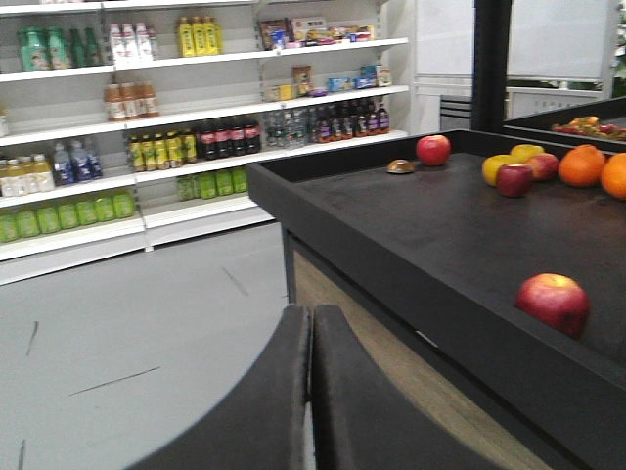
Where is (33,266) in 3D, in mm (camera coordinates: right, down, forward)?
(-1434, 236, 2550)

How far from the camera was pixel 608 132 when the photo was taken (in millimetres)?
1505

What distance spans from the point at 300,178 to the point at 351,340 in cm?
124.5

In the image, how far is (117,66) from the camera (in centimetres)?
254.0

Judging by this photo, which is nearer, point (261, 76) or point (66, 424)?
point (66, 424)

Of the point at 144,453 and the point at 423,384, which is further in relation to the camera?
the point at 144,453

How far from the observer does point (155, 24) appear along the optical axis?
9.173ft

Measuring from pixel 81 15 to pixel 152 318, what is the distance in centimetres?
173.1

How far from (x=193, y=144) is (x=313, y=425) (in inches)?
114.95

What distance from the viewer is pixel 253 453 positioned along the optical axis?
0.061 m

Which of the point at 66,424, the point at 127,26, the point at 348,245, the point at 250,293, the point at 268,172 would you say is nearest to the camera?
the point at 348,245

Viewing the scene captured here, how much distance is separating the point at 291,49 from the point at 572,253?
7.901 feet

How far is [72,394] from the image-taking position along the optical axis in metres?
1.624

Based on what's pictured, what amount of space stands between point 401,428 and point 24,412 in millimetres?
1837

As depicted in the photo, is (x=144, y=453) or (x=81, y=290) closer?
(x=144, y=453)

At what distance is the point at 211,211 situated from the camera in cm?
289.8

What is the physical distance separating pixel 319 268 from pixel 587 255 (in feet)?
1.816

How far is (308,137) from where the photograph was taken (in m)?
3.208

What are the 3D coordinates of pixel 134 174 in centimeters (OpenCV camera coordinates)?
(-99.1, -26.4, 275.7)

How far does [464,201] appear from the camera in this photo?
108.4cm

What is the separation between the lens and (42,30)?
2.396m

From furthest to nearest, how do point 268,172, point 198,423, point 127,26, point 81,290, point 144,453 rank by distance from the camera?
1. point 127,26
2. point 81,290
3. point 144,453
4. point 268,172
5. point 198,423

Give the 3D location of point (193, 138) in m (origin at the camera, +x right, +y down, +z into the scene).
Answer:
(-0.694, -0.493, 2.892)
